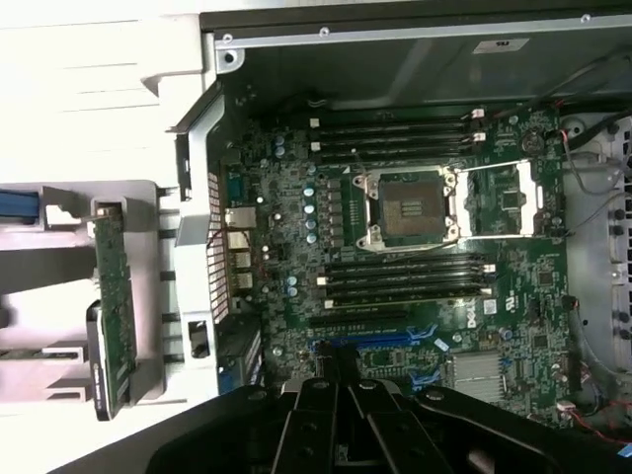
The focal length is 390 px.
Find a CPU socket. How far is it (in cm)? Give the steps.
Position in the image: (409, 201)
Opposite edges: (365, 212), (454, 205)
Span in pixels = √((454 - 365)² + (212 - 205)²) = 89 px
Real span ≈ 8.0 cm
Depth = focal length × real span / span in pixels = 390 × 8.0 / 89 = 35.1 cm
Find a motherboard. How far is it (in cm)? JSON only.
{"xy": [396, 236], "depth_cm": 35.1}
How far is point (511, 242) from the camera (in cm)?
35.4
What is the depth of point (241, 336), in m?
0.29
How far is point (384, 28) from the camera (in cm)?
20.0
